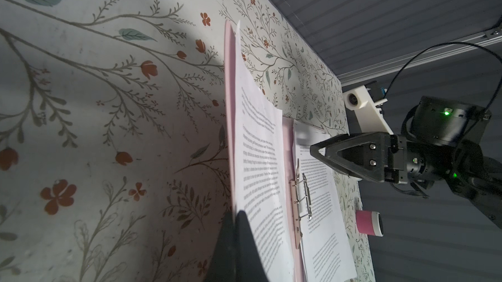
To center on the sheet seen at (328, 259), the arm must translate right.
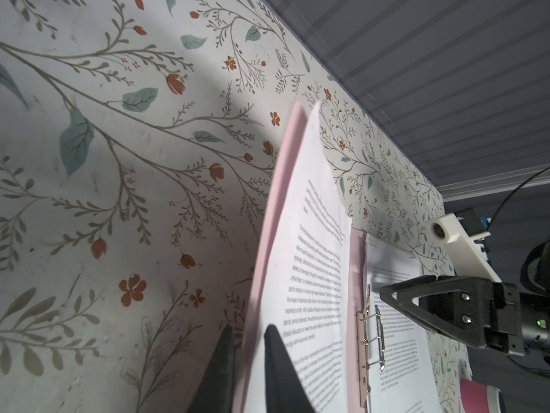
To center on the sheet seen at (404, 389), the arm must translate right.
